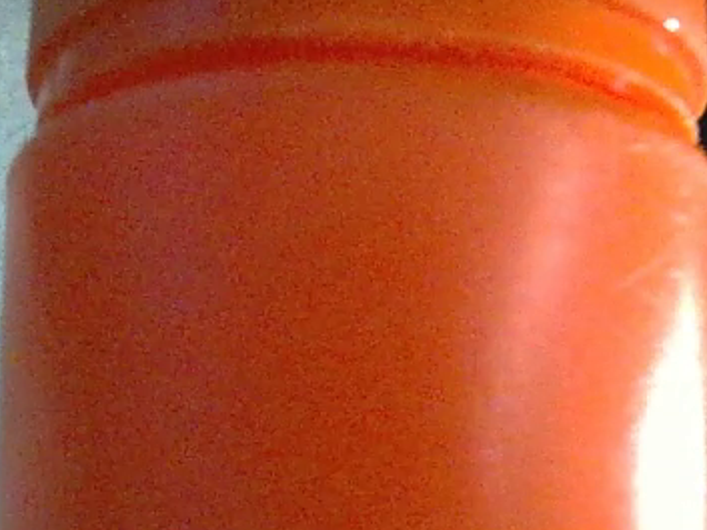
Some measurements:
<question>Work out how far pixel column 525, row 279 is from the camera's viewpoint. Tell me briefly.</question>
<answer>Depth: 4.7 cm.</answer>
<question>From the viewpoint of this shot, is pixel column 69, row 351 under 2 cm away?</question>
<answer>No</answer>
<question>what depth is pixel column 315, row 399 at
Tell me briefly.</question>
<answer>About 4.5 cm from the camera.</answer>
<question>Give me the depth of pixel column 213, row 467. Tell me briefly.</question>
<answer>That's 4.5 cm.</answer>
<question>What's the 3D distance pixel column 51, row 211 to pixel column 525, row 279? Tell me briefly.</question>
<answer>About 3.1 cm apart.</answer>
